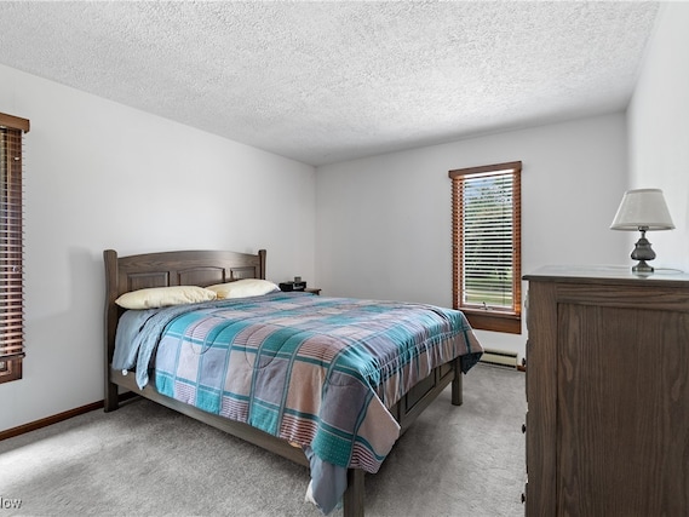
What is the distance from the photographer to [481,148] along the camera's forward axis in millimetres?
3957

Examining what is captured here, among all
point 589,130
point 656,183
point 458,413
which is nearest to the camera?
point 656,183

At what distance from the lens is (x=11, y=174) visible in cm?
243

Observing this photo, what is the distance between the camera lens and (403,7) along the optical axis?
73.8 inches

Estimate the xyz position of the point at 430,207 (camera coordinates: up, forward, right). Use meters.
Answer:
(0.62, 4.29, 1.05)

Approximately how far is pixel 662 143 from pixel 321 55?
2106mm

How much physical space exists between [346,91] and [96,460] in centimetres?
308

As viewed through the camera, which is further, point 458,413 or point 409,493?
point 458,413

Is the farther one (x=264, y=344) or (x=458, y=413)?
(x=458, y=413)

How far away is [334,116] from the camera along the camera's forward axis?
3382 mm

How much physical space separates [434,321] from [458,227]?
1.89 metres

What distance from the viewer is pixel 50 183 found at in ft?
8.63

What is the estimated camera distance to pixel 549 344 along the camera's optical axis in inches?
42.3

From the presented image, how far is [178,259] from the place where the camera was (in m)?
3.38

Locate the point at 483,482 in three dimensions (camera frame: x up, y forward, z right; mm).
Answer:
(-1224, 1923, 761)

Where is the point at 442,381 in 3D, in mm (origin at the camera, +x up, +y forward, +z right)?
(-928, 2641, 737)

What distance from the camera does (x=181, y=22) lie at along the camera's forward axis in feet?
6.47

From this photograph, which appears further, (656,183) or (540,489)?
(656,183)

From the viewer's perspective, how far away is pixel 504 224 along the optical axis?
12.7 feet

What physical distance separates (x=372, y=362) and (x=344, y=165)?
380 centimetres

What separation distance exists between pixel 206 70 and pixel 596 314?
2.73 metres

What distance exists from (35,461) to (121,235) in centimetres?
173

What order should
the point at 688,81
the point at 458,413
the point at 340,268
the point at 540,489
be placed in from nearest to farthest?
the point at 540,489 < the point at 688,81 < the point at 458,413 < the point at 340,268
